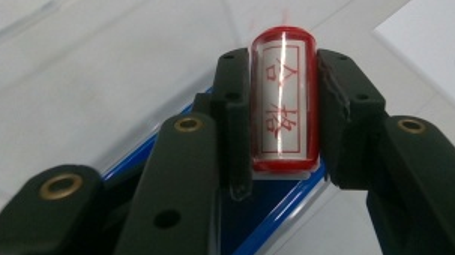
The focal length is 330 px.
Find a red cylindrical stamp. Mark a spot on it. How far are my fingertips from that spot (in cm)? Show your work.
Where the fingertips would meet: at (274, 94), depth ≈ 10.8 cm
Red cylindrical stamp: at (283, 54), depth ≈ 10.6 cm
Ahead = object depth - fingertip depth = 10.6 - 10.8 = -0.2 cm
Right of the fingertips ≈ 0.3 cm
Down from the fingertips ≈ -1.3 cm
Distance = sqrt(ahead^2 + right^2 + down^2) = sqrt((-0.2)^2 + 0.3^2 + (-1.3)^2) = 1.3 cm
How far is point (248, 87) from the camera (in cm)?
9.3
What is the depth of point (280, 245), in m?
0.178
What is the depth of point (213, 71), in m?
0.218
